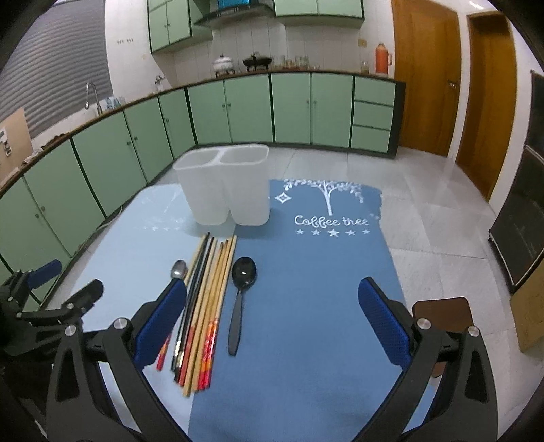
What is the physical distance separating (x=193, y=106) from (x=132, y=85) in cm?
81.0

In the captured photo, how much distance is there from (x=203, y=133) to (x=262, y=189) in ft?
7.008

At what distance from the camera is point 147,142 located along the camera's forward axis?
1.461 m

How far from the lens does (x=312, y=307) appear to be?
0.240m

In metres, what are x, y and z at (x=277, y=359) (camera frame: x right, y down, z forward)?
(0.005, 0.150, 0.193)

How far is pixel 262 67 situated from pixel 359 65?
102.8cm

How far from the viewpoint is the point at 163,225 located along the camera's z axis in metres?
0.379

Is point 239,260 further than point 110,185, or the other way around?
point 110,185

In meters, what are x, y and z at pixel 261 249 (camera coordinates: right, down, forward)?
(-0.017, 0.042, 0.319)

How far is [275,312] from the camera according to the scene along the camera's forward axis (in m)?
0.238

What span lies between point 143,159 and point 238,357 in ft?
5.837

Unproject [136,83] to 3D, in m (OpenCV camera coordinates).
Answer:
(-1.514, -1.544, 1.556)

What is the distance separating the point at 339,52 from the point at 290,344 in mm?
2437

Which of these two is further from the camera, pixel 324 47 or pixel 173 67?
pixel 173 67

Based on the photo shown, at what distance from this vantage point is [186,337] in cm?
21.0

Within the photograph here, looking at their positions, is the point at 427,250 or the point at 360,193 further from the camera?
the point at 427,250

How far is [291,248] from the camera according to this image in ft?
1.040

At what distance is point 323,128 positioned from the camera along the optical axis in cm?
172.6

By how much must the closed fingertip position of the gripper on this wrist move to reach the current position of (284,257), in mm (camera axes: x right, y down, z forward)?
(17, 15, 176)

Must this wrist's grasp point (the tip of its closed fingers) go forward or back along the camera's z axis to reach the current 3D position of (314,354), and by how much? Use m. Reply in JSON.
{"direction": "forward", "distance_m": 0.064}

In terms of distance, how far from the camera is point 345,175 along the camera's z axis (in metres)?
1.487

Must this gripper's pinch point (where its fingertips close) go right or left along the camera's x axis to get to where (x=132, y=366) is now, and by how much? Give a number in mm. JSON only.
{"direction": "left", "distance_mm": 45}

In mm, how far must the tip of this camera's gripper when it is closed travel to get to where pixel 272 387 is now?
142

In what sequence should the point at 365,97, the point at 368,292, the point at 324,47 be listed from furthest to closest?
the point at 324,47, the point at 365,97, the point at 368,292

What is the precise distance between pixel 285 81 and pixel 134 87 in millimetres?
1651

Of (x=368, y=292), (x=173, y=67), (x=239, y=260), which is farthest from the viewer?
(x=173, y=67)

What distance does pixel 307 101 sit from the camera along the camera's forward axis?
1595 mm
